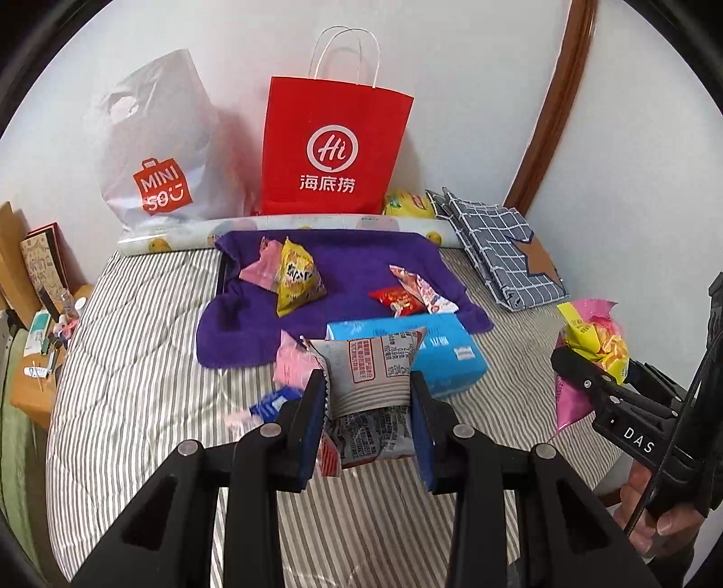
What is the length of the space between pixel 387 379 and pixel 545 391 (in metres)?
0.347

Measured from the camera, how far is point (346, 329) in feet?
0.867

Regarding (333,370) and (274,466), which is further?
(333,370)

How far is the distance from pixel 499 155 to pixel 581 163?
232 mm

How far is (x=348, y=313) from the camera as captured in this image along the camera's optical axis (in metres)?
0.355

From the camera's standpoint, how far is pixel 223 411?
0.760 ft

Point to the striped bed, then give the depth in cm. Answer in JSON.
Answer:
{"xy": [136, 344], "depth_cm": 24.8}

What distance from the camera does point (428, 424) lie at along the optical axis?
0.079 meters

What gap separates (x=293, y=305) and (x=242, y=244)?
14.3 cm

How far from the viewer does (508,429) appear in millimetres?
279

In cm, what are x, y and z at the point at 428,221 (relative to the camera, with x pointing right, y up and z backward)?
(12.1, 16.9, -52.3)

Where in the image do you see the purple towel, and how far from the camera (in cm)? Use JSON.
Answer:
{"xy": [353, 257], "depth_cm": 44.1}

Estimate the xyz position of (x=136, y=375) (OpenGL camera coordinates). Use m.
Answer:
(-0.256, -0.075, -0.223)

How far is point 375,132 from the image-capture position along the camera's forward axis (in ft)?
1.283

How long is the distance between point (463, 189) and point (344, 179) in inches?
14.95

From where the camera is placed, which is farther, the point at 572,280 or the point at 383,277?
the point at 572,280

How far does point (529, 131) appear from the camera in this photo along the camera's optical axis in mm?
556

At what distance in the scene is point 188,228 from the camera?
35.5 centimetres

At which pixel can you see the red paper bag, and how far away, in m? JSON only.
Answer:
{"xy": [335, 144], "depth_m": 0.393}

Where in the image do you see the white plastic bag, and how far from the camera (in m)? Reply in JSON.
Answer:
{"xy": [158, 149], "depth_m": 0.259}

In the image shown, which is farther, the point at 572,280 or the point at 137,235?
the point at 572,280

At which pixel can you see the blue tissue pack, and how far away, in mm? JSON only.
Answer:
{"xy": [448, 358], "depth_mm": 265}

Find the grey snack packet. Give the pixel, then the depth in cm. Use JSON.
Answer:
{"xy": [368, 385], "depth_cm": 10.8}
